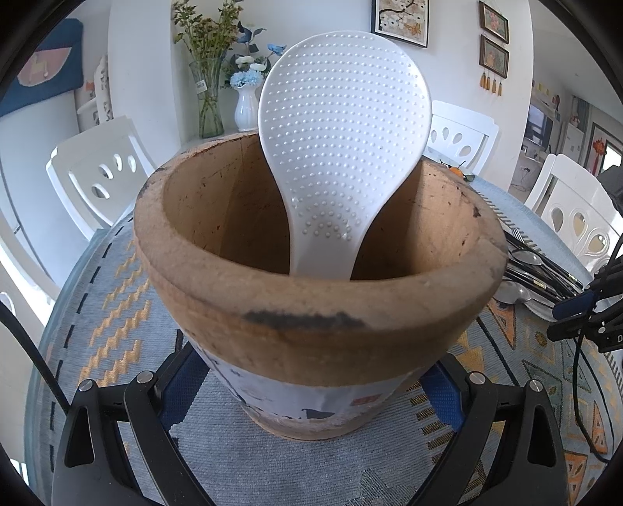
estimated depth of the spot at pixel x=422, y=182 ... 3.0in
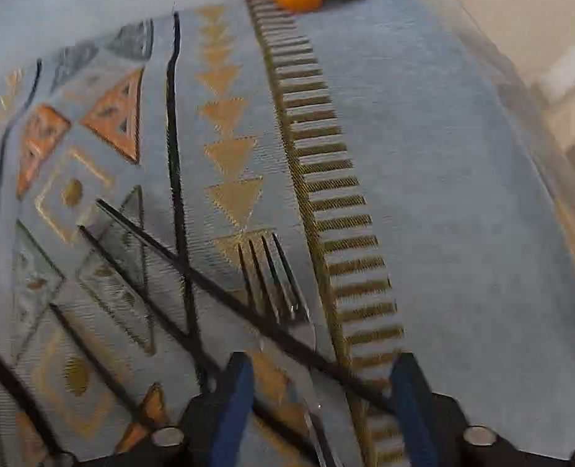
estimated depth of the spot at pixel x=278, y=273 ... 6.6in
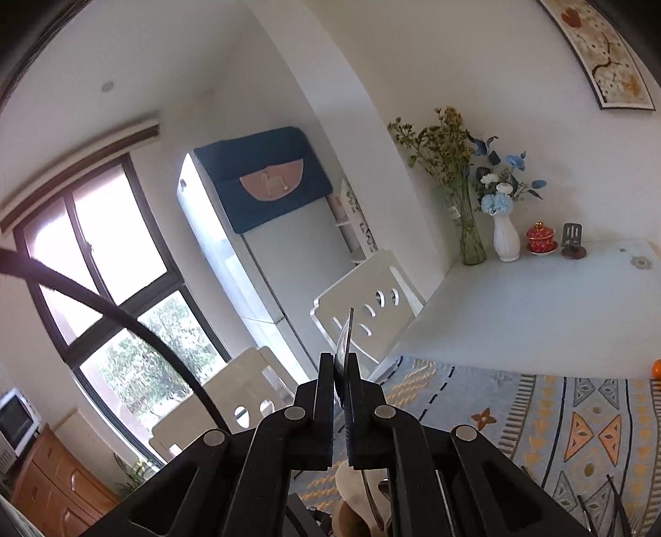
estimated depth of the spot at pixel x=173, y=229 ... 55.7in
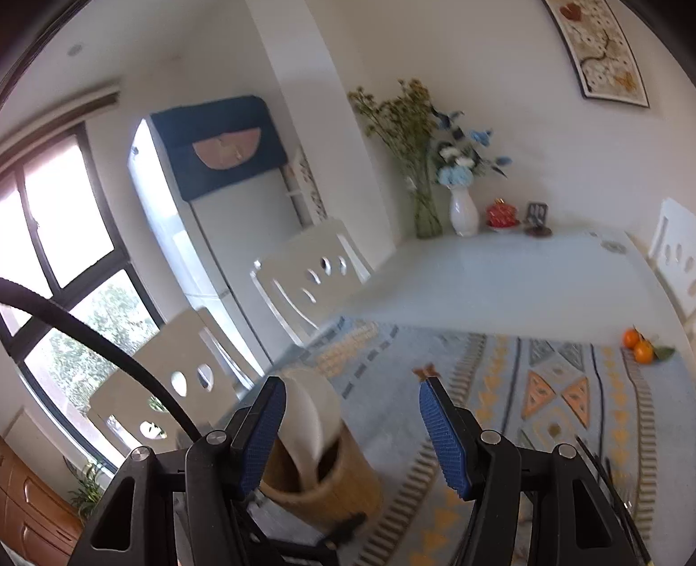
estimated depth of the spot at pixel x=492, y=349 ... 14.8in
